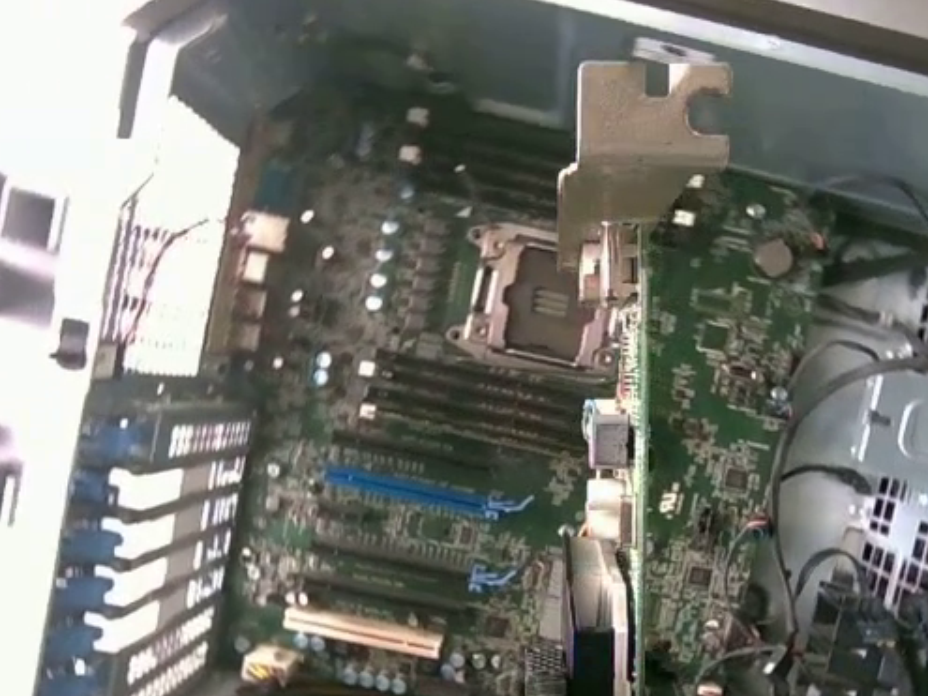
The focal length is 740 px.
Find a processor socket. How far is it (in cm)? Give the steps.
Location: (529, 321)
Edge pixels: (474, 287), (609, 318)
Apparent size = √((609 − 474)² + (318 − 287)²) = 139 px
Real size ≈ 7.5 cm
Depth = focal length × real size / apparent size = 740 × 7.5 / 139 = 39.9 cm
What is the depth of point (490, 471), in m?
0.405
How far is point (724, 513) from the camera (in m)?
0.415
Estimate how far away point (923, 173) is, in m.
0.345
